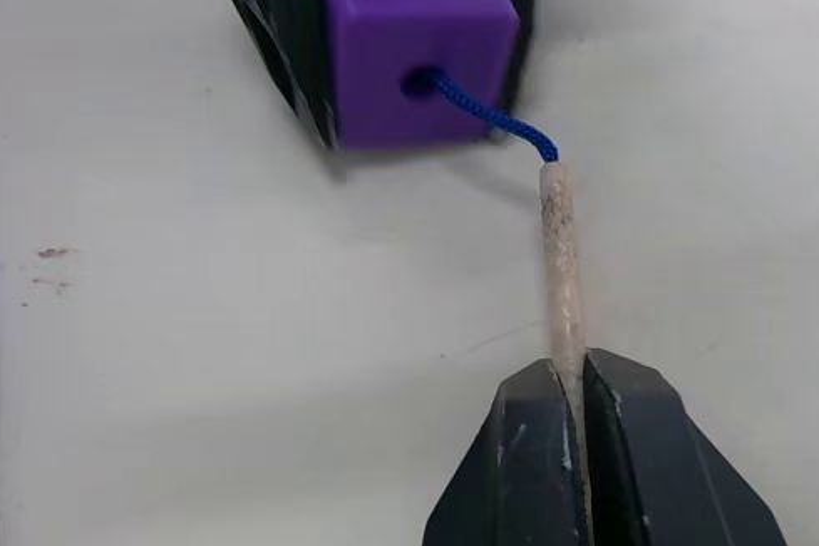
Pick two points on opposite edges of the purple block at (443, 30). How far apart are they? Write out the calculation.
Physical size ≈ 3.0 cm
Opposite edges: (331, 42), (517, 23)
Size in pixels = √((517 - 331)² + (42 - 23)²) = 187 px
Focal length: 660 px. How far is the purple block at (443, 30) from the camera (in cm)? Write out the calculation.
Distance from the camera = focal length × physical size / size in pixels = 660 × 3.0 / 187 = 10.6 cm
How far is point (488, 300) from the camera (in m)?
0.113
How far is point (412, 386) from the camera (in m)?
0.105
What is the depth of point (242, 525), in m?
0.093
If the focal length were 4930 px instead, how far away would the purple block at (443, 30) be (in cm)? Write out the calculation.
Distance from the camera = focal length × physical size / size in pixels = 4930 × 3.0 / 187 = 79.1 cm
